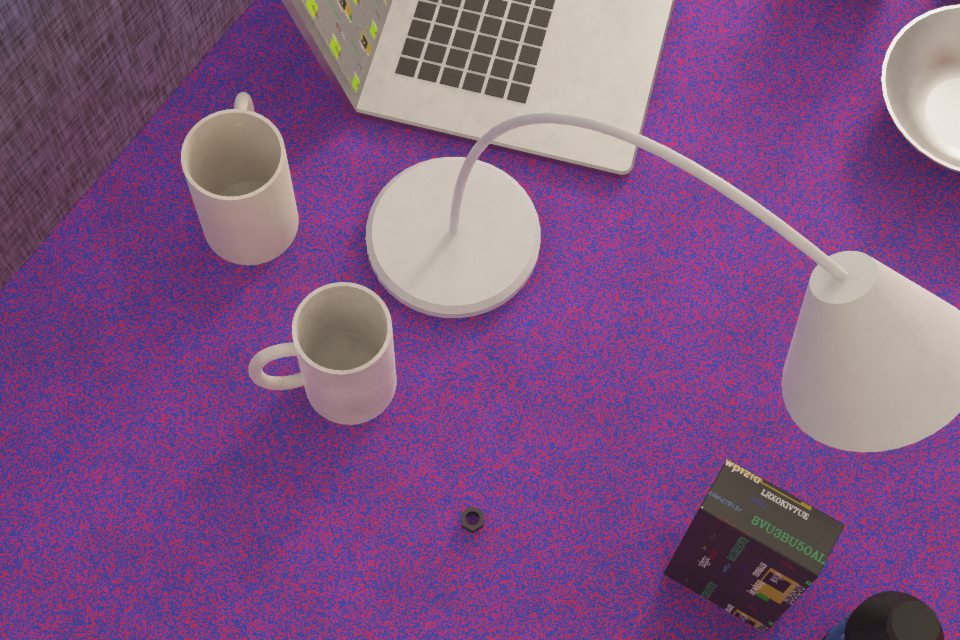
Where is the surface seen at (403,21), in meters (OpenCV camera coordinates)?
(-0.064, -0.250, 1.288)

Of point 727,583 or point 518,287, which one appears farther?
point 518,287

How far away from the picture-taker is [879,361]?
2.933ft

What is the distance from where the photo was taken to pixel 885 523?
114.0 cm

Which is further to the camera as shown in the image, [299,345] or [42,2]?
[42,2]

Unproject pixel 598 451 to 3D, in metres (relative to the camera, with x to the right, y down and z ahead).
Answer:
(0.089, 0.099, 1.157)

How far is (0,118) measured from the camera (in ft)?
4.238

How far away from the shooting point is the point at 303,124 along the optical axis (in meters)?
1.262

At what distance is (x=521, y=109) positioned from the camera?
125.7cm

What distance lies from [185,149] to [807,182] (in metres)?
0.498

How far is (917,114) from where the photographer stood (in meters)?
1.272

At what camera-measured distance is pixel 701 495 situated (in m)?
1.146

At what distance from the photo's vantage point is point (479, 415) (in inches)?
45.93

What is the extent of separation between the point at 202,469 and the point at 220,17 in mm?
573

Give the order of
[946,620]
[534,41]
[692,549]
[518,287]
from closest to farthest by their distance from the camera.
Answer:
[692,549] < [946,620] < [518,287] < [534,41]

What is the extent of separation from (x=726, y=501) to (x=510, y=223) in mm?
337

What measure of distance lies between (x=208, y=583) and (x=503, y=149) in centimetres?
41.7

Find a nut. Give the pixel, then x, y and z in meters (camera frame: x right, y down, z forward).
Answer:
(472, 512), at (-0.006, 0.142, 1.131)
